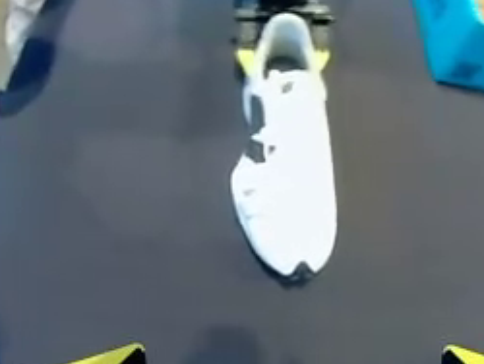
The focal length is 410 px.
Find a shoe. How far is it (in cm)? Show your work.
Location: (283, 198)
Edges: (245, 151), (330, 143)
Apparent size = √((330 - 245)² + (151 - 143)²) = 85 px
Physical size ≈ 9.0 cm
Distance = focal length × physical size / apparent size = 410 × 9.0 / 85 = 43.4 cm
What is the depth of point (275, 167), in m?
0.41
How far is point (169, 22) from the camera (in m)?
0.55
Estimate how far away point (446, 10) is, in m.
0.53
